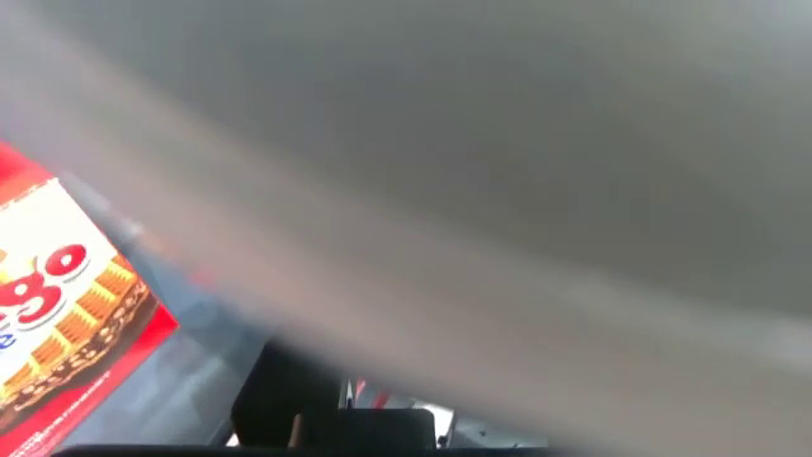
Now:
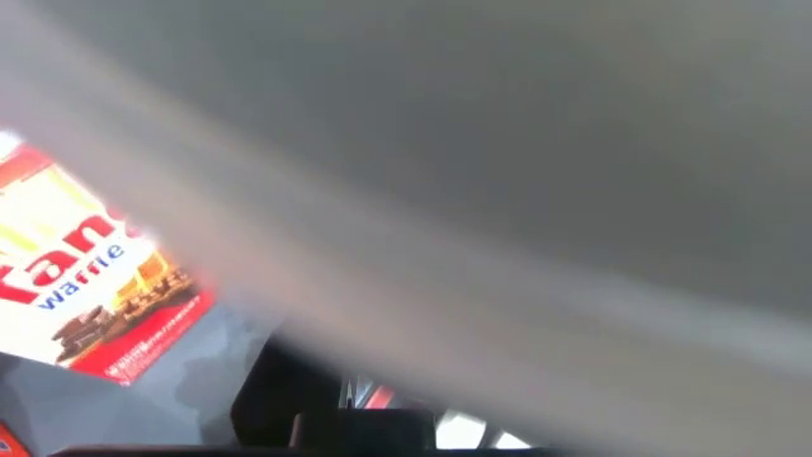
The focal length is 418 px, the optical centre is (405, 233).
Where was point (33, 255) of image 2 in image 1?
out of view
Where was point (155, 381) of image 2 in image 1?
out of view
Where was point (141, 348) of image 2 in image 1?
[35, 439]
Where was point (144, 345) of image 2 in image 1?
[38, 436]
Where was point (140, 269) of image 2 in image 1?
[35, 356]
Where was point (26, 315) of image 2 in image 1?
out of view
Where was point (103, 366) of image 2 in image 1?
out of view
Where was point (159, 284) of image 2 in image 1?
[59, 368]
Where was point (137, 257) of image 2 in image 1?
[32, 343]
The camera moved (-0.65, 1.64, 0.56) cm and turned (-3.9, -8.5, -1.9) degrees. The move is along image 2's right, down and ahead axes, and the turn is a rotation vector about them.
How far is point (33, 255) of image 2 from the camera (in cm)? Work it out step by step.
Same point in image 1: out of view, so can't triangulate
Estimated depth ~ 13.5 cm
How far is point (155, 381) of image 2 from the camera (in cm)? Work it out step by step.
Same point in image 1: out of view, so can't triangulate
Estimated depth ~ 22.7 cm
